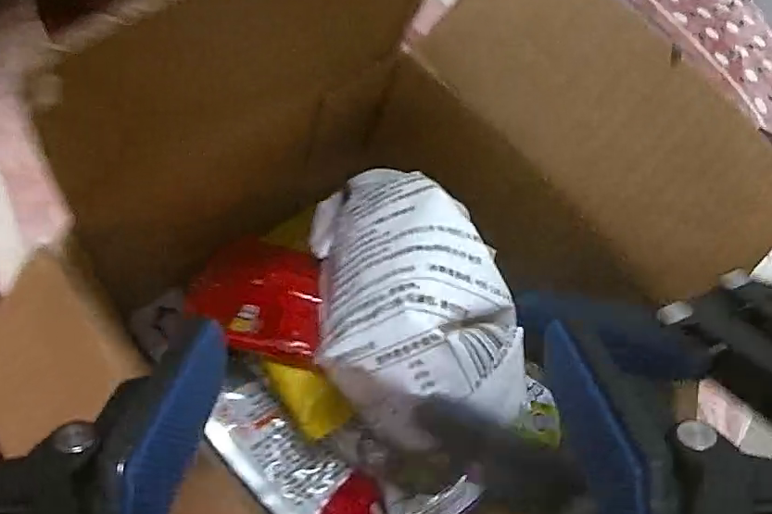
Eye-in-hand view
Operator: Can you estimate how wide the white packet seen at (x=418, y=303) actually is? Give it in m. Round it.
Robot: 0.05 meters
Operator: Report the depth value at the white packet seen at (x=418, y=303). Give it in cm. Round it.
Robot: 14 centimeters
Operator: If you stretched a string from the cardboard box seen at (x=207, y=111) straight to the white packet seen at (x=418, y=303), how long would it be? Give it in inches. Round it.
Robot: 3 inches
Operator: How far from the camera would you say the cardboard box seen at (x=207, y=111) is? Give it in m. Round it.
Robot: 0.15 meters
